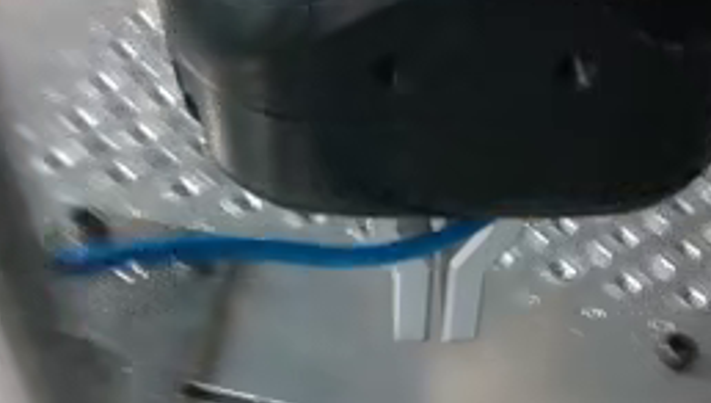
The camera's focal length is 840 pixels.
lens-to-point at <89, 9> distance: 322 millimetres
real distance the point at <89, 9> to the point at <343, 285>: 157 millimetres
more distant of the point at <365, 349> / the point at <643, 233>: the point at <643, 233>
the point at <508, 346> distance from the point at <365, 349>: 41 millimetres
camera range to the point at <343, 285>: 242 millimetres
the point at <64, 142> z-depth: 271 millimetres
